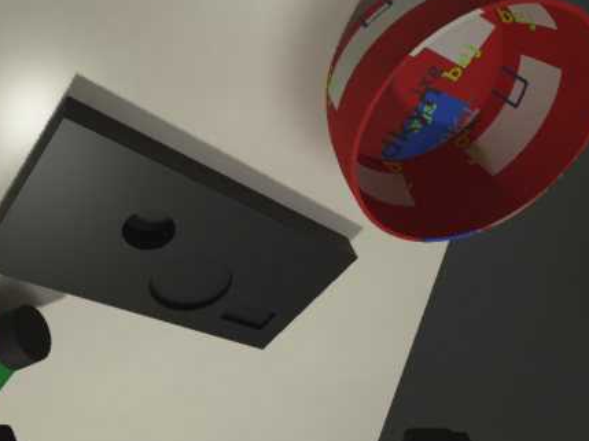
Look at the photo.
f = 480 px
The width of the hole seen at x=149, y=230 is 0.026 m.
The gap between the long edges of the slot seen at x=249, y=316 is 0.017 m.
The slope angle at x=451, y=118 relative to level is 0 degrees.
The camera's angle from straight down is 44 degrees.
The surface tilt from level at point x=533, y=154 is 86 degrees.
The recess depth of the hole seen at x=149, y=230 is 0.015 m.
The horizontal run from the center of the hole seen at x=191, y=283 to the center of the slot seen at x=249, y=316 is 0.048 m.
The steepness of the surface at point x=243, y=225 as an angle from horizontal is 0 degrees.
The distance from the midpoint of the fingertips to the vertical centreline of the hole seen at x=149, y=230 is 0.063 m.
